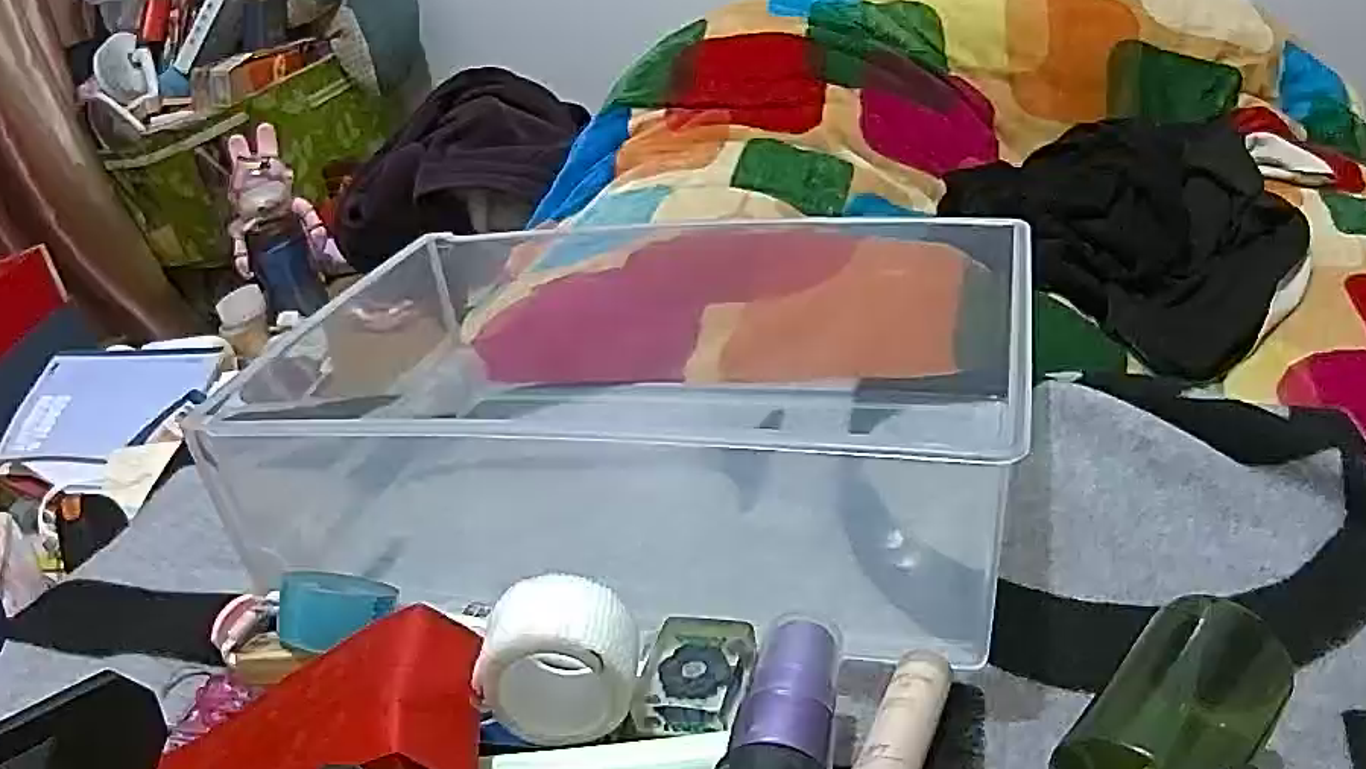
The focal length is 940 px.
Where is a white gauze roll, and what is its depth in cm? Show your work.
Location: (561, 655)
Opposite edges: (482, 644), (639, 679)
Apparent span = √((639 − 482)² + (679 − 644)²) = 161 px
True span ≈ 3.9 cm
Depth = focal length × true span ÷ apparent span = 940 × 3.9 ÷ 161 = 22.8 cm
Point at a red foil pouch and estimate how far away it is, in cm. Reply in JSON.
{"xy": [303, 739], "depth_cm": 19.5}
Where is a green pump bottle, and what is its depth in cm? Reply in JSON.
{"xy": [1176, 708], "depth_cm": 18.3}
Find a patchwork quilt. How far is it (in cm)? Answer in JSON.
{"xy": [1108, 85], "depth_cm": 81.2}
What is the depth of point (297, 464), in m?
0.26
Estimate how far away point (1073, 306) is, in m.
0.62
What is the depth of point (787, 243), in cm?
34.7
